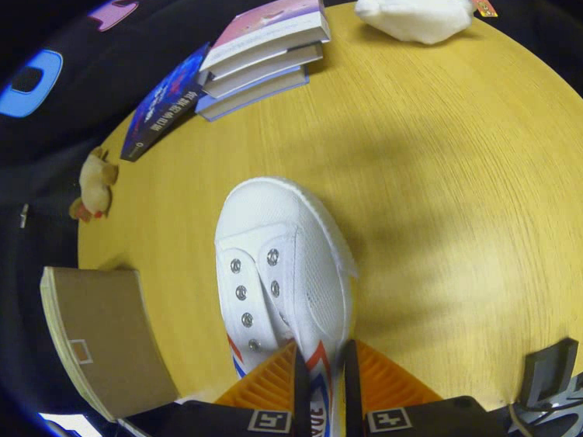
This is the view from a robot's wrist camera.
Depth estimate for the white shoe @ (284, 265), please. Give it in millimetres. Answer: 128 millimetres.
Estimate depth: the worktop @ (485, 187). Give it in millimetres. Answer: 175 millimetres.
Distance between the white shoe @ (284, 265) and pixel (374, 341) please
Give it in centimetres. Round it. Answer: 14 centimetres.
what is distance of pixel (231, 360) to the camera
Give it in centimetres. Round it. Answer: 27 centimetres.
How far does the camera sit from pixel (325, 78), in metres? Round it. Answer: 0.28 metres.
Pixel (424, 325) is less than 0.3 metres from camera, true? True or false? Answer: True.
